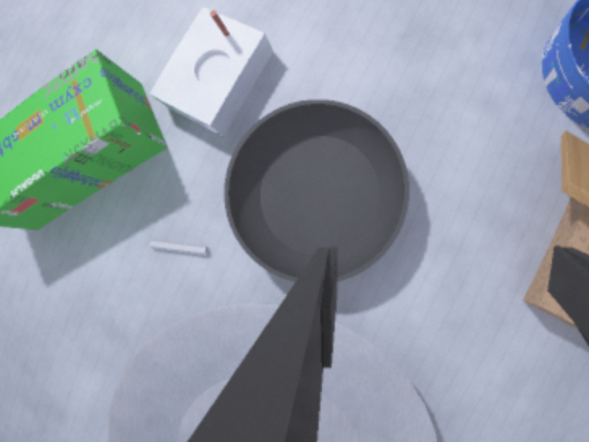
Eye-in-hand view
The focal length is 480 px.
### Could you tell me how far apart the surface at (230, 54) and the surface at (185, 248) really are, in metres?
0.14

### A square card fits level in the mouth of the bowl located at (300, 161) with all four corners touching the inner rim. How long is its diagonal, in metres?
0.11

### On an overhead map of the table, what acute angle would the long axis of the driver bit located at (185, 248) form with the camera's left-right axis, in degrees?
6

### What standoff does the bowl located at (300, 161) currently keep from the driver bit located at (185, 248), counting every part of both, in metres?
0.04

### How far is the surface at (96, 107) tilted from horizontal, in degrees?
0

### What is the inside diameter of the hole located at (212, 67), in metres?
0.03

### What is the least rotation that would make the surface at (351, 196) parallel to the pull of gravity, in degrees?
90

